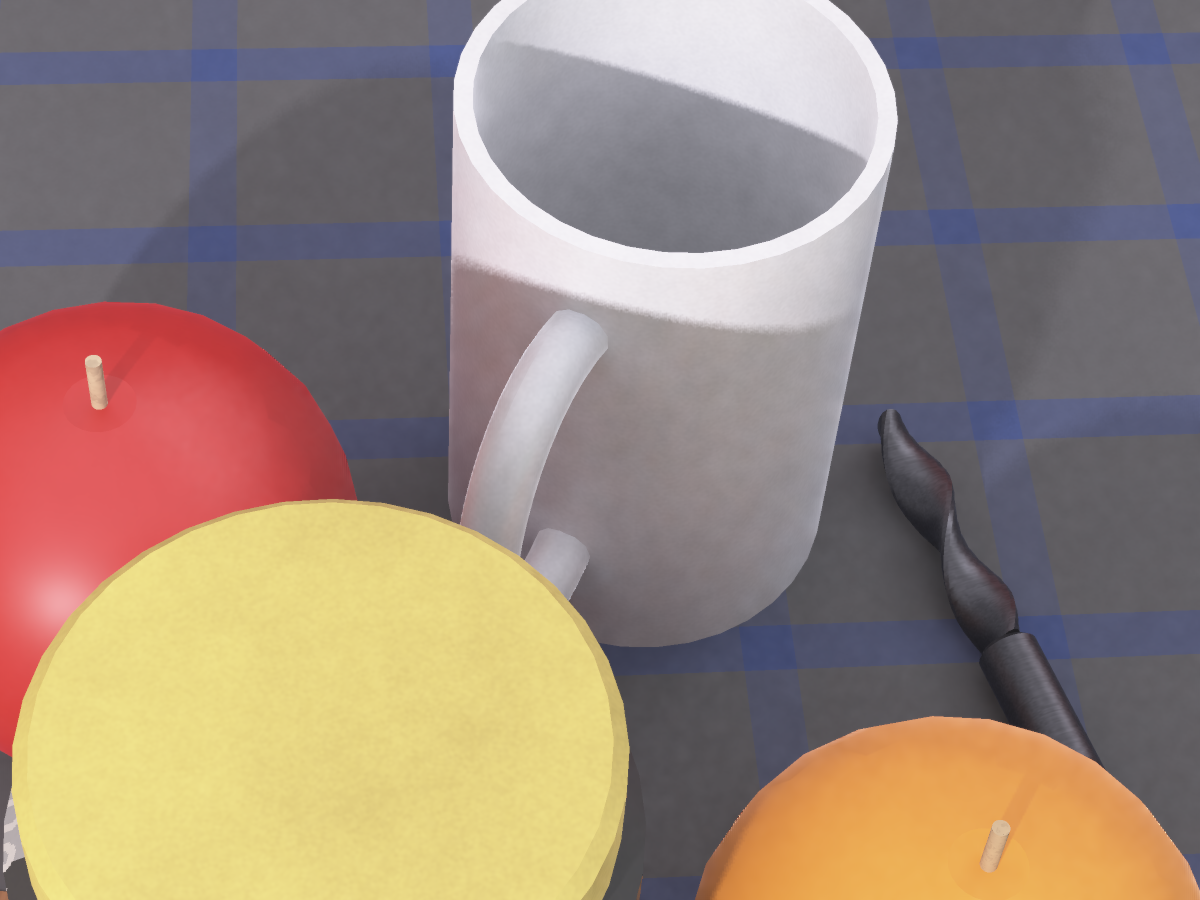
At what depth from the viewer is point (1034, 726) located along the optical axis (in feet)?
1.510

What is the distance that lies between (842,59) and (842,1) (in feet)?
0.502

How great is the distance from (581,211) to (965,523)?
3.61 inches

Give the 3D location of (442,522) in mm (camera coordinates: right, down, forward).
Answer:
(-20, 9, 339)

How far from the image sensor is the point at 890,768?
386mm

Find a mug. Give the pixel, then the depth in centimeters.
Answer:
(650, 337), 40.9 centimeters

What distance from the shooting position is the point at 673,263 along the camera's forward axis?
397 mm

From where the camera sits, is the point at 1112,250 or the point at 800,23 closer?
the point at 800,23

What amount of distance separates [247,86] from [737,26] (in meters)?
0.146

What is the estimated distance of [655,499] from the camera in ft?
1.450

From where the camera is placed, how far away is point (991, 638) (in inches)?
18.67

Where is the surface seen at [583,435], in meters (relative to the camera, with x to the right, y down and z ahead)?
(-0.003, -0.002, 0.432)

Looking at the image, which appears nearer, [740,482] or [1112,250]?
[740,482]

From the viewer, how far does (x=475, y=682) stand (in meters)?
0.325

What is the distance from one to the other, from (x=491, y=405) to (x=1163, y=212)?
6.81 inches

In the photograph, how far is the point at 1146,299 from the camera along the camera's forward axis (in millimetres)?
533

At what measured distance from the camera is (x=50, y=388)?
41.5 cm
